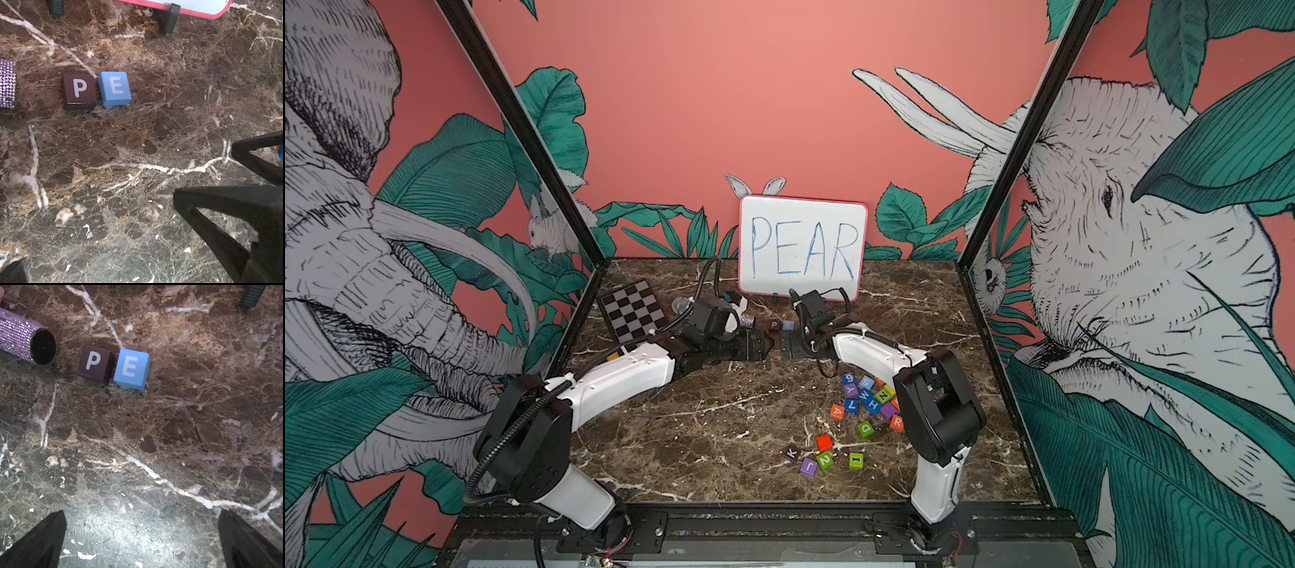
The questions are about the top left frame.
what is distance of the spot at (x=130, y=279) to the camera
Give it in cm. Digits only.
20.6
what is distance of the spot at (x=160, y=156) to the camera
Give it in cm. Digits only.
25.3
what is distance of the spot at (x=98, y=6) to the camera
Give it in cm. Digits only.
26.2
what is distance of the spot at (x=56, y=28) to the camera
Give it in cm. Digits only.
23.2
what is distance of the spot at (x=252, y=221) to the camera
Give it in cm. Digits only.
10.3
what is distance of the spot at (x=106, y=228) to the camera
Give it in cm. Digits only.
20.7
